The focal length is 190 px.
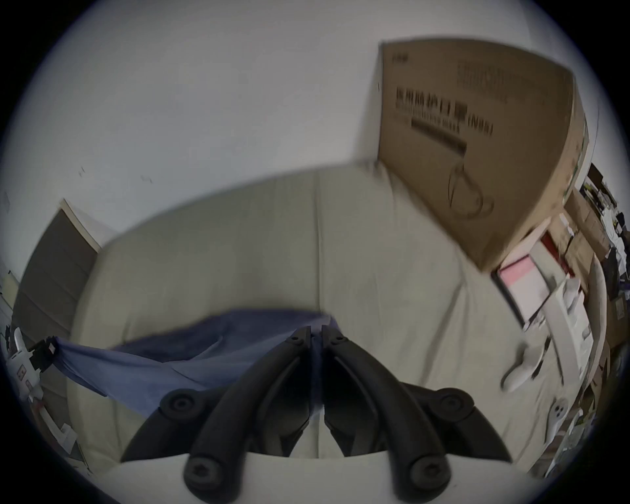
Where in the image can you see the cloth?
[163, 364]

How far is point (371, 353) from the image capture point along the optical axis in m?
0.237

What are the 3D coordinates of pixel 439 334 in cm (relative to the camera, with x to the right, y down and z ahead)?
(20.0, 13.2, 23.8)

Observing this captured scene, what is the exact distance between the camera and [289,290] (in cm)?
31.4

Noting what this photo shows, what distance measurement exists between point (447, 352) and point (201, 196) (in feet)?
2.566

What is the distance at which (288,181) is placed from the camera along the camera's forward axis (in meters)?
0.547

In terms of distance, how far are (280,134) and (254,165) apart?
14.3 cm

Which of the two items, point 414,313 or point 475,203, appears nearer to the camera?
point 414,313

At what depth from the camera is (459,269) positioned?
1.010ft

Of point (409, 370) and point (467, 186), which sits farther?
point (467, 186)

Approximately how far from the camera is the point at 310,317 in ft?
0.911

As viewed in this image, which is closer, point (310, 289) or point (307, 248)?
point (310, 289)

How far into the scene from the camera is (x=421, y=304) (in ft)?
0.903

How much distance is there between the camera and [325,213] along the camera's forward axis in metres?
0.436

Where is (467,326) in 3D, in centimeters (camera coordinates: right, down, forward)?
(26.5, 12.9, 23.5)

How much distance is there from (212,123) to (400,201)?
0.605 metres

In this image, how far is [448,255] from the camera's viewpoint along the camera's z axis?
33.1cm

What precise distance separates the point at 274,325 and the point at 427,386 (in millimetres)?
254
